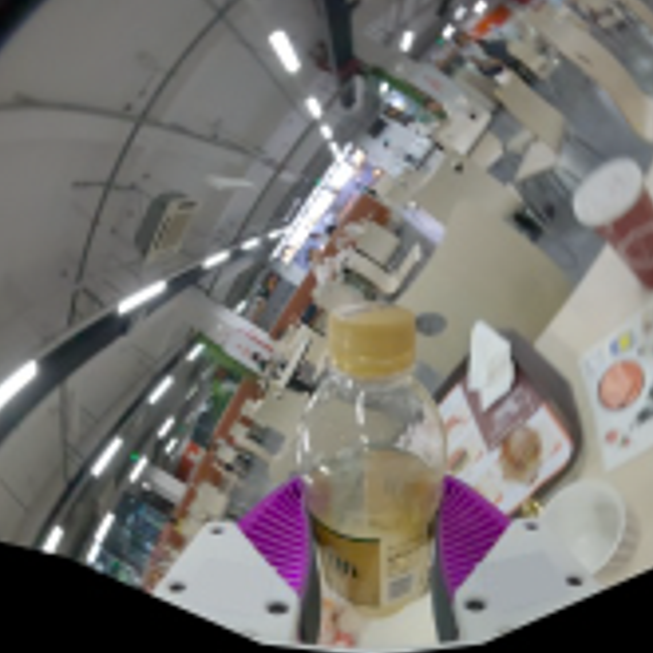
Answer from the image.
**Say how far the white cup near column 587, row 524 is from the table near column 556, row 346. Use millimeters.**
259 mm

**Is point column 358, row 239 less than 8000 mm away from where the picture was taken? Reply YES or NO.**
YES

**What's the distance from my viewpoint to point column 377, row 140? Use millimeters.**
6616 mm

**Is the white cup near column 587, row 524 farther from the camera than the table near column 556, row 346, or is it the other way around?**
the table

